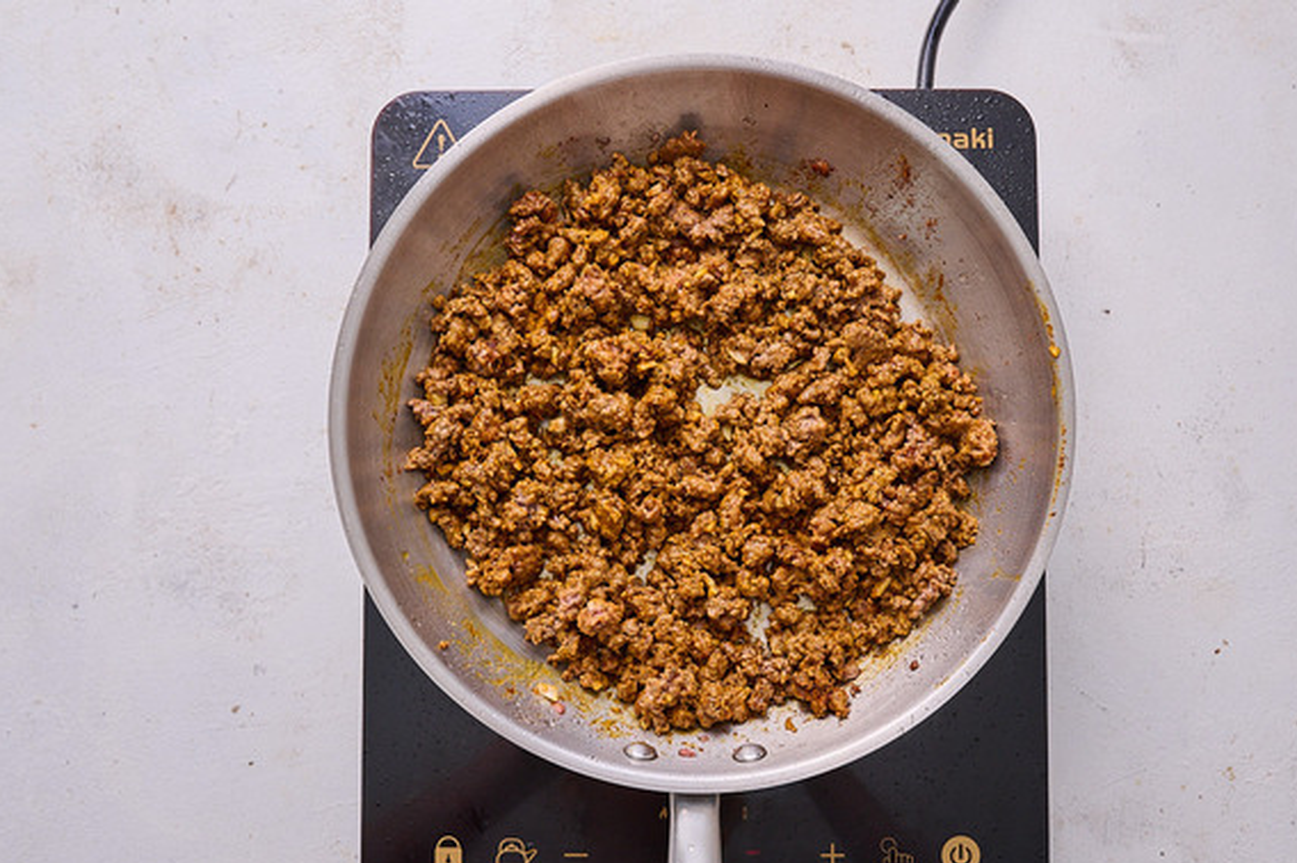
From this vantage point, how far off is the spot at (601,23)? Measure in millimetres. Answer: 667 millimetres.
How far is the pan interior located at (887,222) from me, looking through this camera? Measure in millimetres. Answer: 608 millimetres.
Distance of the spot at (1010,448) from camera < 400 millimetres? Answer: No.
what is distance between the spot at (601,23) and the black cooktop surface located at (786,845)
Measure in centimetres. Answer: 37.0 centimetres.
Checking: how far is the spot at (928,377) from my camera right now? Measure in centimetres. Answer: 59.5 centimetres.
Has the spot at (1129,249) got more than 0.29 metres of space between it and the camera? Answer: Yes.
